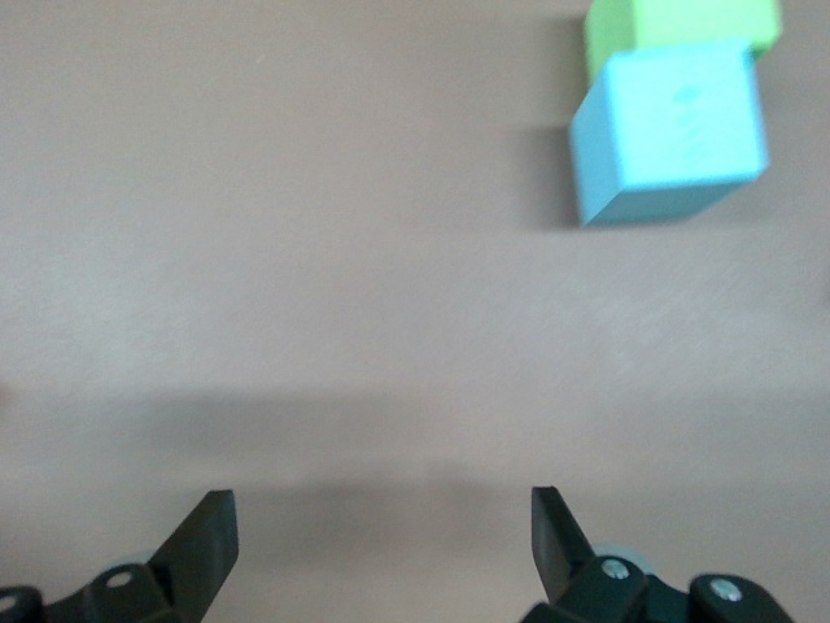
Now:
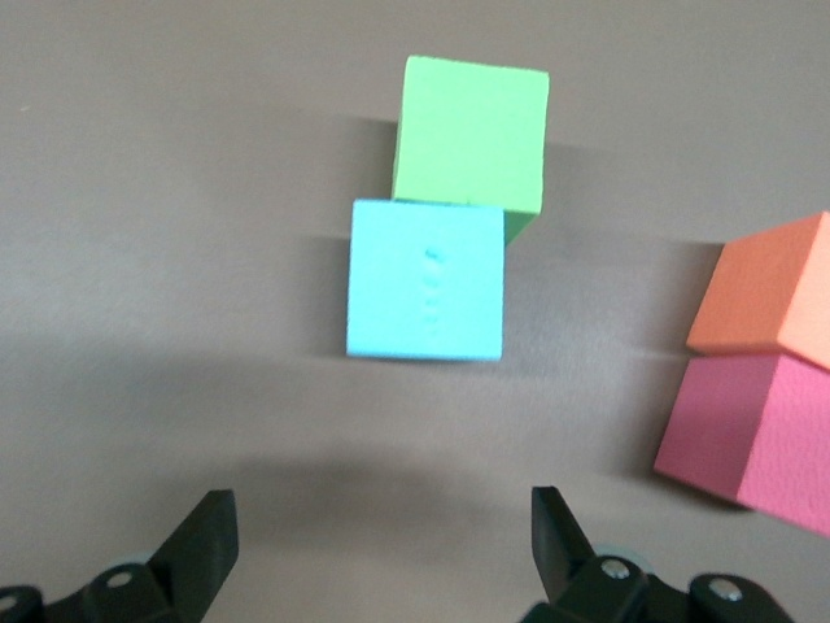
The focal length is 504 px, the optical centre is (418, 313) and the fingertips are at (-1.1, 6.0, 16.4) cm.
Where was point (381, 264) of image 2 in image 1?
[643, 108]
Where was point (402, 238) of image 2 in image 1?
[657, 82]
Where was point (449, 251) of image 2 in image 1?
[700, 86]
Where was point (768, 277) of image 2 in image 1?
out of view
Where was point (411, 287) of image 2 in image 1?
[673, 123]
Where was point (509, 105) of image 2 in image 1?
out of view
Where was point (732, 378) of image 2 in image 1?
out of view
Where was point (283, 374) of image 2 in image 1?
[525, 253]
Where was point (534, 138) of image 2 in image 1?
out of view
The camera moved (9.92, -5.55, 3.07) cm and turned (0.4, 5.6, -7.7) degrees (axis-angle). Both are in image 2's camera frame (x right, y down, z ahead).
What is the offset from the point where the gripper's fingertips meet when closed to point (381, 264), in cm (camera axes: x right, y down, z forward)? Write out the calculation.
Same point in image 1: (643, 108)
Lens distortion: small
Without the rotation = (643, 108) rotated by (-0.4, -5.6, 7.7) degrees = (610, 147)
Parallax in x = 610 − 381 = 229 px
Pixels from centre = 610 − 418 = 192 px
Depth = (focal length × move right − pixels from centre × move ahead) / parallax = (504 × 9.92 − 192 × 3.07) / 229 = (4999.68 − 589.44) / 229 = 4410.24 / 229 = 19.3 cm
Right of the camera = (x − centre x) × depth / focal length = (381 − 418) × 19.3 / 504 = -1.4 cm
Down from the camera = (y − centre y) × depth / focal length = (264 − 313) × 19.3 / 504 = -1.9 cm
Offset = (right, down, depth) − fingertips = (-1.4, -1.9, 19.3) − (-1.1, 6.0, 16.4) = (-0.3, -7.9, 2.9) cm
Between the fingers? no
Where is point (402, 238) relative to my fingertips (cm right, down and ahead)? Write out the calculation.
Same point in image 1: (657, 82)
Lens distortion: small
Without the rotation = (657, 82) rotated by (-0.4, -5.6, 7.7) degrees = (625, 125)
Parallax in x = 625 − 402 = 223 px
Pixels from centre = 625 − 418 = 207 px
Depth = (focal length × move right − pixels from centre × move ahead) / parallax = (504 × 9.92 − 207 × 3.07) / 223 = (4999.68 − 635.49) / 223 = 4364.19 / 223 = 19.6 cm
Right of the camera = (x − centre x) × depth / focal length = (402 − 418) × 19.6 / 504 = -0.6 cm
Down from the camera = (y − centre y) × depth / focal length = (238 − 313) × 19.6 / 504 = -2.9 cm
Offset = (right, down, depth) − fingertips = (-0.6, -2.9, 19.6) − (-1.1, 6.0, 16.4) = (0.5, -8.9, 3.2) cm
Between the fingers? no
